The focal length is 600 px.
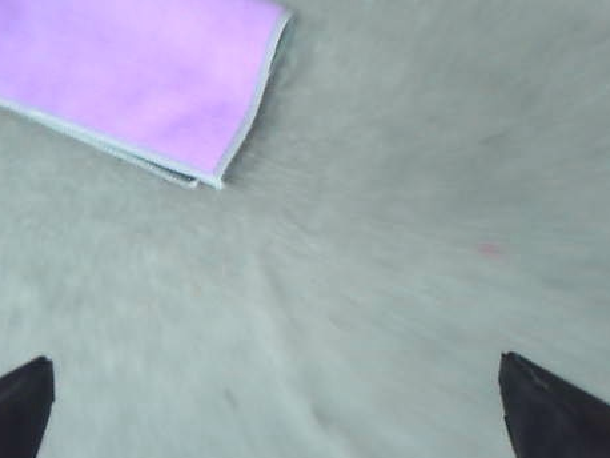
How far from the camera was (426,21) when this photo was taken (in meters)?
0.36

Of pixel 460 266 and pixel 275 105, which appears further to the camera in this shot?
pixel 275 105

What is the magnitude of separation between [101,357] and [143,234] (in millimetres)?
75

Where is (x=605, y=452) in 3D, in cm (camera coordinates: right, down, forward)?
(4.2, 3.2, 8.8)

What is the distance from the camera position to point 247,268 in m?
0.35

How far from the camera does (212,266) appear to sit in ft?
1.15

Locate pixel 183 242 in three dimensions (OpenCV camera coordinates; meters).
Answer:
(-0.072, 0.008, 0.354)

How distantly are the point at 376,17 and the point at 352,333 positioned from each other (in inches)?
7.35

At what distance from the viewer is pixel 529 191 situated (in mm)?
343

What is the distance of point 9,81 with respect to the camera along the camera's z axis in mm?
363

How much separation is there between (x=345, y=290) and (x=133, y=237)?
13.0 cm

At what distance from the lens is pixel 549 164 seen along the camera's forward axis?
0.34 metres

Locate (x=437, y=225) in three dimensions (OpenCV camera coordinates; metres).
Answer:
(0.075, -0.002, 0.344)

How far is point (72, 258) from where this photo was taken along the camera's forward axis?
356 millimetres

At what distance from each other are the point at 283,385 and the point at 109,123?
18.5cm

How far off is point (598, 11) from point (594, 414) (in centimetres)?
32.0

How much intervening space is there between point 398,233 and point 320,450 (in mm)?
128

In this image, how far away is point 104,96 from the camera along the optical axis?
0.36m

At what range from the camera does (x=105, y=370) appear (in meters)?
0.34
